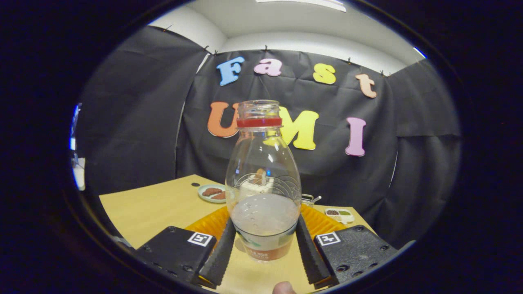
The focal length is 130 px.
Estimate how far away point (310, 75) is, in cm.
84.2
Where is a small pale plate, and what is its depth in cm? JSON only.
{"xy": [204, 187], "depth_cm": 66.5}
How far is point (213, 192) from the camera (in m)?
0.639
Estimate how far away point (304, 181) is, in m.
0.789
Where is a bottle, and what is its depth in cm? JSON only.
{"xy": [262, 177], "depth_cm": 8.9}
